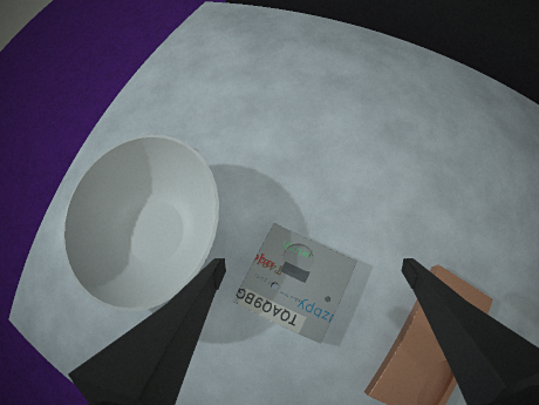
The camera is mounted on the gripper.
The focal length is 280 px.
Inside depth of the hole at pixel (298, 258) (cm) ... 0.5 cm
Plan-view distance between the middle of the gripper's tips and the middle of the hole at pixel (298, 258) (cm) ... 2.1 cm
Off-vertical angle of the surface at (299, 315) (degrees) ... 90 deg
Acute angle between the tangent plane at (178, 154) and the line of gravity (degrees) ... 22 deg
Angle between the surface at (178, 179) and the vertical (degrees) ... 44 deg
